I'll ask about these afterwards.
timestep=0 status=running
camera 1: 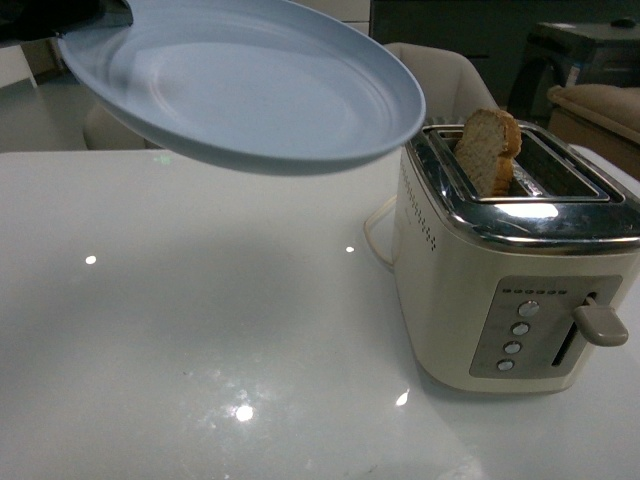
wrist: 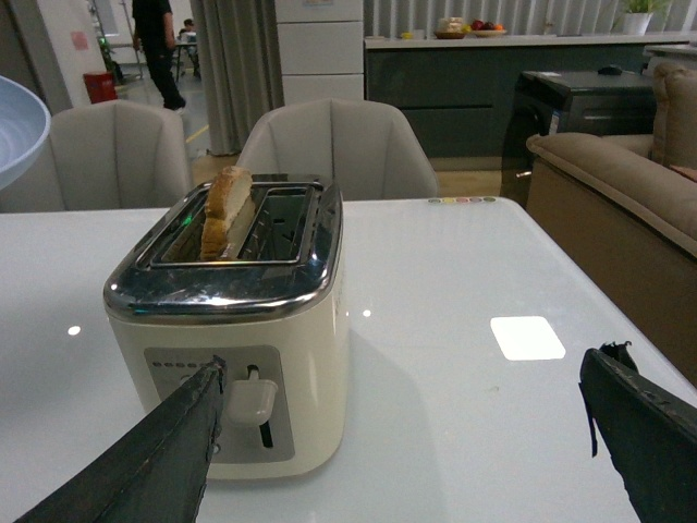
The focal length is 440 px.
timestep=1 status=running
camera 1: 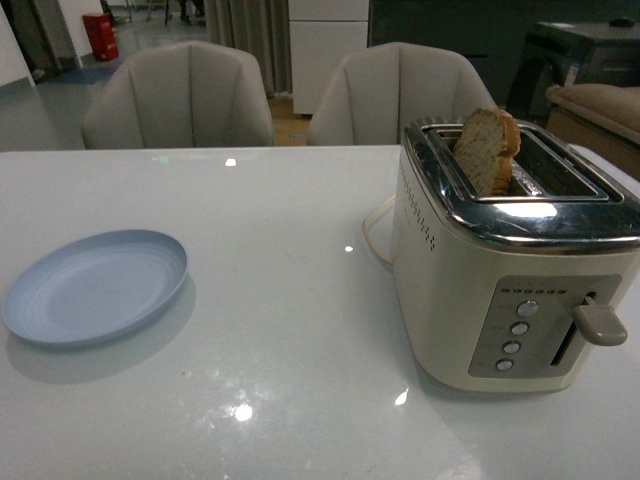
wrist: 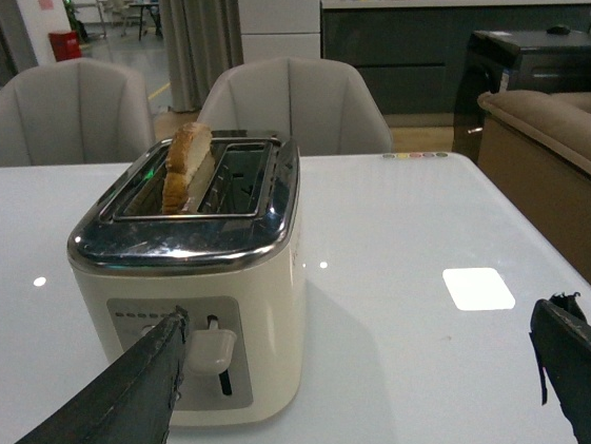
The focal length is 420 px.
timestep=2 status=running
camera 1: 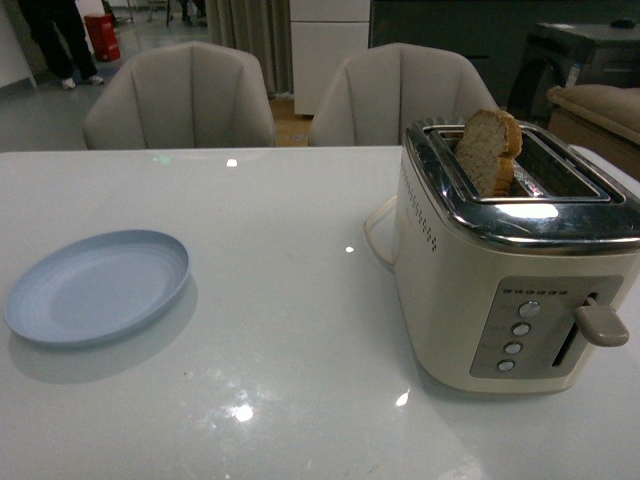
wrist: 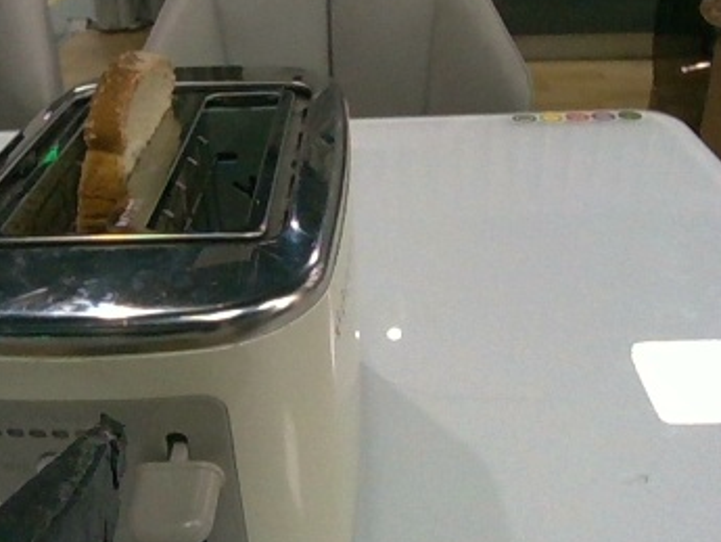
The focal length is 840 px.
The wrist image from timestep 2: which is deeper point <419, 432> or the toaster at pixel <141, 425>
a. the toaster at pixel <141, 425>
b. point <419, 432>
b
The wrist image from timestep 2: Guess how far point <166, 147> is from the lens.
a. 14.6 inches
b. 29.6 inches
a
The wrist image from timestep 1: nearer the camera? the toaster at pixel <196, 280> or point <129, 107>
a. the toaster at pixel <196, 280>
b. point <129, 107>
a
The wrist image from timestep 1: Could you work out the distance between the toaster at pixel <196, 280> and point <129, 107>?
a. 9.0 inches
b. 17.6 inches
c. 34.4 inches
c
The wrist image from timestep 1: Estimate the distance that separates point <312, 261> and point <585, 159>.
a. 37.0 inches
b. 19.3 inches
a
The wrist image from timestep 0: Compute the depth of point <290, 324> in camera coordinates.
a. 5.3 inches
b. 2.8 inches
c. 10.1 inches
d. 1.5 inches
c
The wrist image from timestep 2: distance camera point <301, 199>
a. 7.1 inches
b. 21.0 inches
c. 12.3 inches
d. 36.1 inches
c
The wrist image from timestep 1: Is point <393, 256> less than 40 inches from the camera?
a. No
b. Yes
b
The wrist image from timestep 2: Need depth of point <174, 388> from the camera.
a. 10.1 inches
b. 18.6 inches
a
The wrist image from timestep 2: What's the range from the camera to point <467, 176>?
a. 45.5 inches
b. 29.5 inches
b
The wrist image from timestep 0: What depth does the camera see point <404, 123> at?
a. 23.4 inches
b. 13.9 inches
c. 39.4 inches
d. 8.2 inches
c
